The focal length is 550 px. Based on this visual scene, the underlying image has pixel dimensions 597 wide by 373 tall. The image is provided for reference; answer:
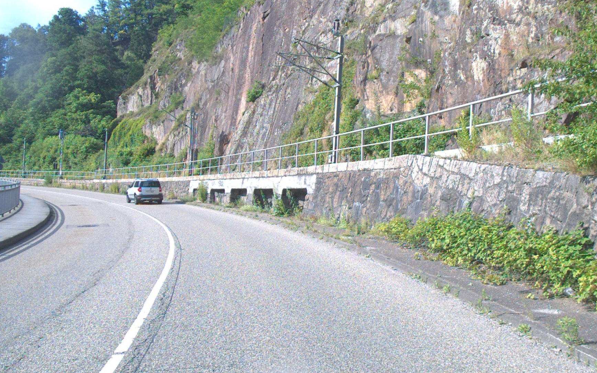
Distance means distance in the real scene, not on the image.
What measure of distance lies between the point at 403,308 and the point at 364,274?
282 cm

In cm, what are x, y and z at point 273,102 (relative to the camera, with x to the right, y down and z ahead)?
(-226, -729, 5030)

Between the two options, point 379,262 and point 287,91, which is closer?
point 379,262

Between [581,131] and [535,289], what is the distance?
211 cm

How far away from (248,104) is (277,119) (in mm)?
9804

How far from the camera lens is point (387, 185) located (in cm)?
1628

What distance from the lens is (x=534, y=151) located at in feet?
33.2

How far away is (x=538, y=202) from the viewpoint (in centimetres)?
897

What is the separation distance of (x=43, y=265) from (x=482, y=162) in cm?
939

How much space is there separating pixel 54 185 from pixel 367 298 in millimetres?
73651

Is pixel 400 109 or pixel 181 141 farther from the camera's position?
pixel 181 141

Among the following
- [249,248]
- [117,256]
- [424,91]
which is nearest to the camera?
[117,256]

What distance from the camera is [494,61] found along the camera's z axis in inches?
867

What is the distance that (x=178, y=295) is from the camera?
815 cm

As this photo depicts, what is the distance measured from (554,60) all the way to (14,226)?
1784 cm

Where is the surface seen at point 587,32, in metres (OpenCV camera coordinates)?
(3.46, -1.76, 6.60)

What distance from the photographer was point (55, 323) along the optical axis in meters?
6.62

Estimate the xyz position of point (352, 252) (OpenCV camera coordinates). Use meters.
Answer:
(1.27, 1.49, 13.11)

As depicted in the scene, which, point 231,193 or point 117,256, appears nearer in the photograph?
point 117,256

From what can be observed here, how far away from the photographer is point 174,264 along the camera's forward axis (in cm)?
1125

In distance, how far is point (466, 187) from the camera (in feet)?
38.2

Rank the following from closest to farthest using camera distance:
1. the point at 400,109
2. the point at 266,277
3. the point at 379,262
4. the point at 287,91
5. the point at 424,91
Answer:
the point at 266,277, the point at 379,262, the point at 424,91, the point at 400,109, the point at 287,91

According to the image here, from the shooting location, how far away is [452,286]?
813 centimetres
